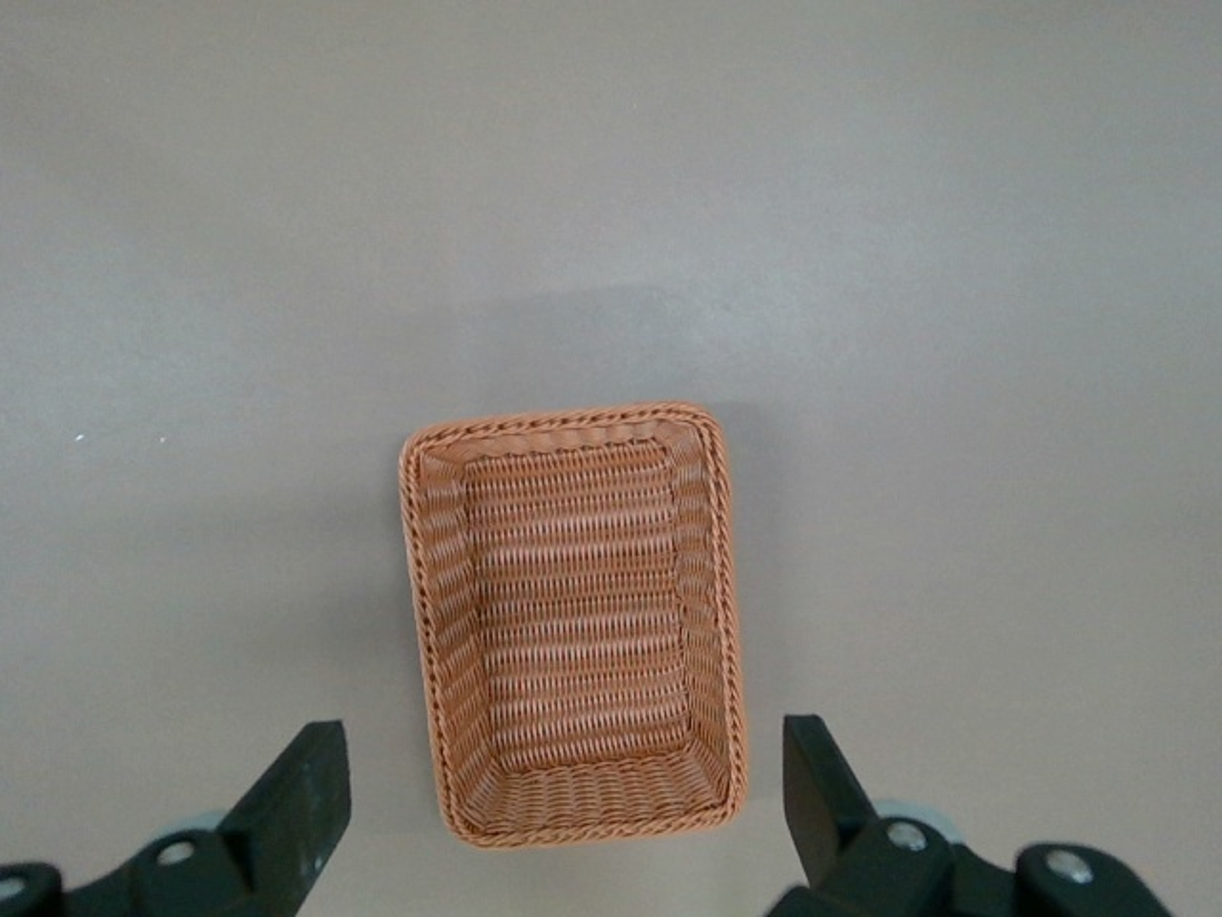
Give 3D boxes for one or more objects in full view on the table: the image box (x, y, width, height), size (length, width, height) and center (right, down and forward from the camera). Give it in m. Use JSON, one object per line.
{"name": "brown wicker basket", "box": [401, 403, 346, 443], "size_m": [0.333, 0.242, 0.061], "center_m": [-0.025, 0.130, 0.592]}

